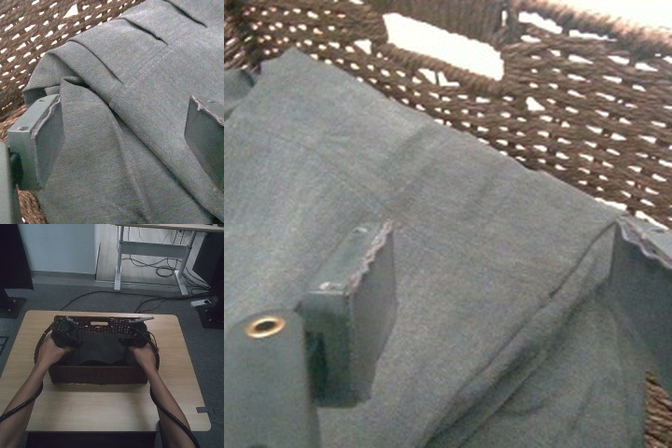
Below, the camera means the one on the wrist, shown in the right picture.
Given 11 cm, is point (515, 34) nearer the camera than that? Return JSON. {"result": false}
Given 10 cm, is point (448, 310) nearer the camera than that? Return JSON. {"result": false}
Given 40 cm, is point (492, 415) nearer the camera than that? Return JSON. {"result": true}
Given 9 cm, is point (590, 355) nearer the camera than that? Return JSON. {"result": false}
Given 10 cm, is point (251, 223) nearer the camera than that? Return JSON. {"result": false}
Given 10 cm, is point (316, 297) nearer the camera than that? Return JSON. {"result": true}
